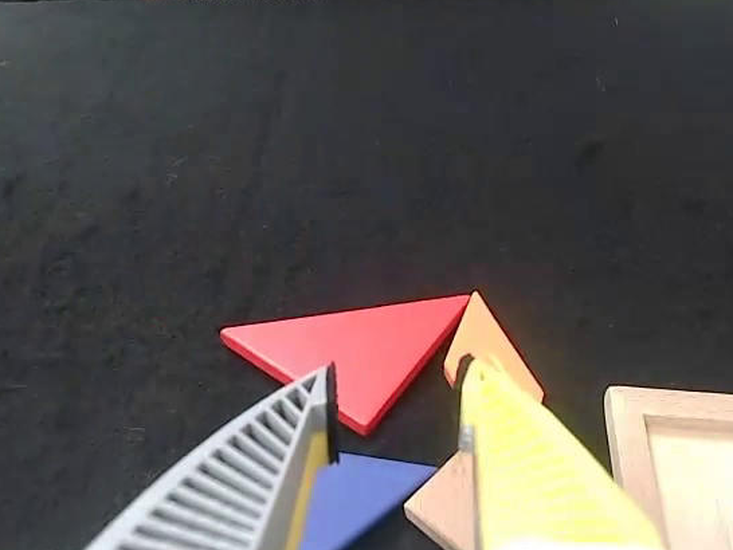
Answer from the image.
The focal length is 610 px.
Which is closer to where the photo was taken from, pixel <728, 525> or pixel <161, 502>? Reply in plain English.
Weighing pixel <728, 525> against pixel <161, 502> for camera distance, the nearer is pixel <161, 502>.
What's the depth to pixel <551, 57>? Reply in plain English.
From where the picture was taken, pixel <551, 57> is about 34.9cm away.
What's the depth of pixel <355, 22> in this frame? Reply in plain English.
The depth of pixel <355, 22> is 38.3cm.
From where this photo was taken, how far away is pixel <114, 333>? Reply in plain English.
The camera is separated from pixel <114, 333> by 22.8cm.
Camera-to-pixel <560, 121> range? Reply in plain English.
The depth at pixel <560, 121> is 30.8cm.
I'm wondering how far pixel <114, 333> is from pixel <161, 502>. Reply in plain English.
A string stretched from pixel <161, 502> to pixel <114, 333> would measure 15.5cm.
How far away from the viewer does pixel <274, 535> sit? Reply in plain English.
The depth at pixel <274, 535> is 8.9cm.
